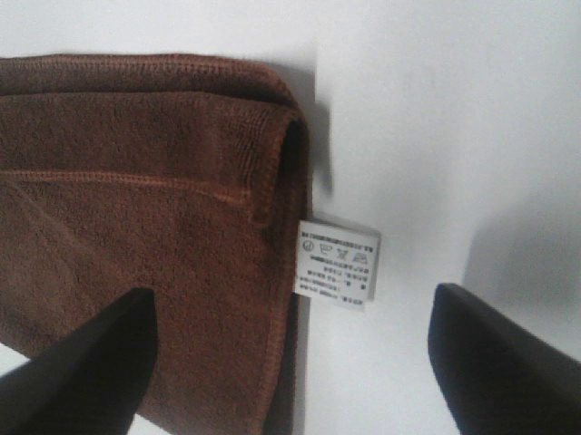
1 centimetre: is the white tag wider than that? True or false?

true

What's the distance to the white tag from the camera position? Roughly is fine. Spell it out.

fourteen centimetres

